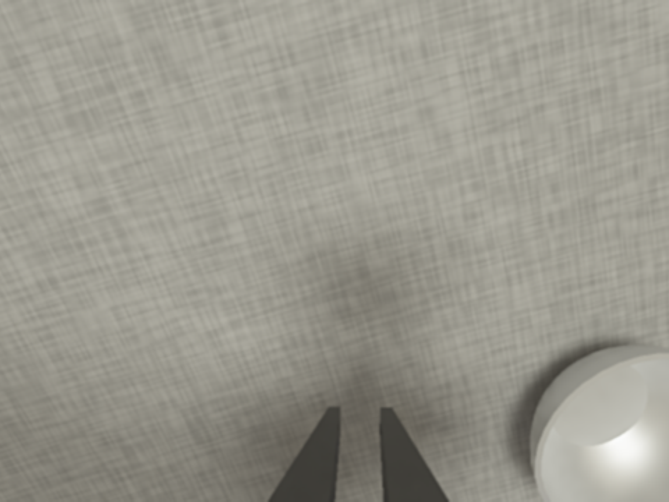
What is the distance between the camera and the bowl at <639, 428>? 22.4 cm or so.
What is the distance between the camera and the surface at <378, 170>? 19.0 cm or so.
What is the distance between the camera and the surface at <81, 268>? 20.3 cm or so.
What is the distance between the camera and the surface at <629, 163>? 18.9 cm or so.
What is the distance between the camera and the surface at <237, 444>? 23.2 cm or so.
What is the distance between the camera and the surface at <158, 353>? 21.6 cm or so.
